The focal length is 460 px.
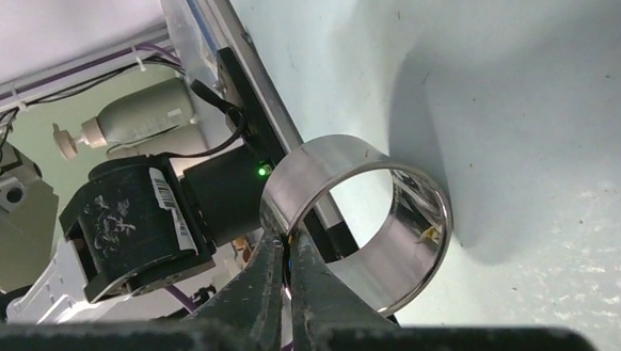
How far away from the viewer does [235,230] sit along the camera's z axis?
0.315 metres

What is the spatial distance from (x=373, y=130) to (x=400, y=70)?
3.8 centimetres

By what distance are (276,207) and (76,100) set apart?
0.645 m

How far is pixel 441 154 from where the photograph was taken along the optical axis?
0.481 ft

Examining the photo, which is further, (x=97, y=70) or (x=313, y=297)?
(x=97, y=70)

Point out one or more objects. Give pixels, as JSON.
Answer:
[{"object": "steel ring cutter", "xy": [373, 230]}]

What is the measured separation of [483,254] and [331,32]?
0.100 metres

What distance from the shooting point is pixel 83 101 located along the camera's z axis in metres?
0.691

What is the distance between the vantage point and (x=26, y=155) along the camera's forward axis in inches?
29.71

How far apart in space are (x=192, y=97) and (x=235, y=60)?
14.37 inches

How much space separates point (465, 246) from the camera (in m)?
0.156

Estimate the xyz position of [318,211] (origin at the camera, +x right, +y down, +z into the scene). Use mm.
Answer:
(5, 24, 305)

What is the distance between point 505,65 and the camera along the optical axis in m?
0.107

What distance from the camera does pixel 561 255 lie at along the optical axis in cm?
11.6

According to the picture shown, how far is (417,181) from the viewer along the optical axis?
157 millimetres

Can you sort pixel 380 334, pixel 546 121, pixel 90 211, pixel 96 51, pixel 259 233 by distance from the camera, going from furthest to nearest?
pixel 96 51 → pixel 259 233 → pixel 90 211 → pixel 546 121 → pixel 380 334

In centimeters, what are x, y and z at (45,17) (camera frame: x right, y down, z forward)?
(-30.5, -18.2, 51.4)

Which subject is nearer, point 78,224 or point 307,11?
point 307,11
